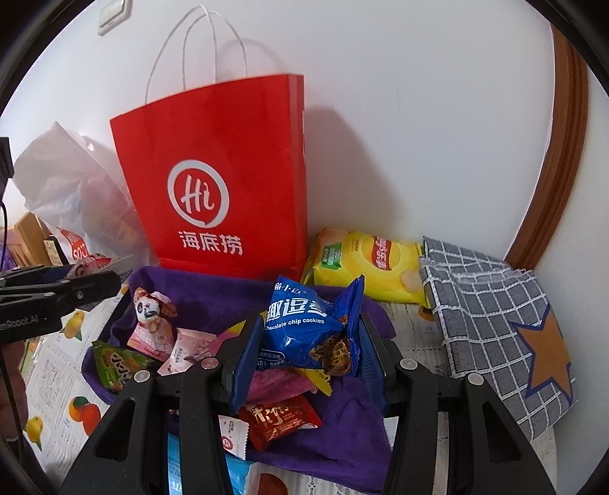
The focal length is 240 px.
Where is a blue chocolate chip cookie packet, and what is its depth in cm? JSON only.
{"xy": [309, 332], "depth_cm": 10.0}
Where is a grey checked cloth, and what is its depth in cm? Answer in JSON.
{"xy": [474, 293], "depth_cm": 29.6}
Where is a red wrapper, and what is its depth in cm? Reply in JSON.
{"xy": [273, 422], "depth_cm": 17.5}
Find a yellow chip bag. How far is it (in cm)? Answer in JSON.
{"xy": [341, 255], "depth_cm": 31.5}
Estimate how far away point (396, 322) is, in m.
0.286
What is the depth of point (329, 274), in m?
0.301
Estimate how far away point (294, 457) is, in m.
0.147
